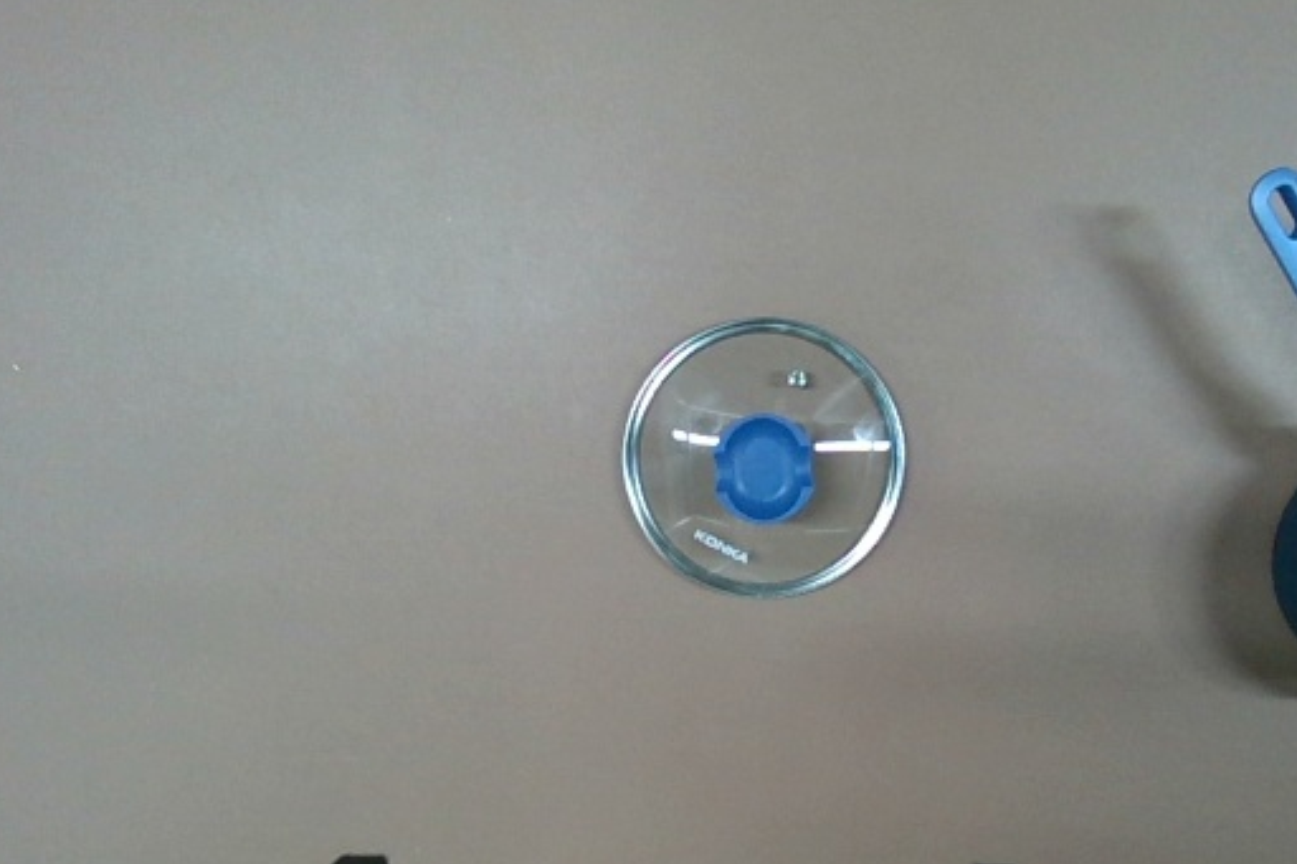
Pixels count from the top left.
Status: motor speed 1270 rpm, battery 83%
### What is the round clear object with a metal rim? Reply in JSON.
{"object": "glass lid"}

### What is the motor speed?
The motor speed is 1270 rpm.

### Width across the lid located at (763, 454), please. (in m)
0.173

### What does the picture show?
A round glass lid with a blue knob lies on a plain grey-brown surface, with part of a blue object at the right edge.

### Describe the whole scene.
A clear glass lid with a metal rim and a blue knob rests on a plain grey-brown surface. At the right edge, a blue handle with a hole and part of a dark blue rounded object are partly in view, casting soft shadows. A small black shape shows at the bottom edge, and most of the surface is empty.

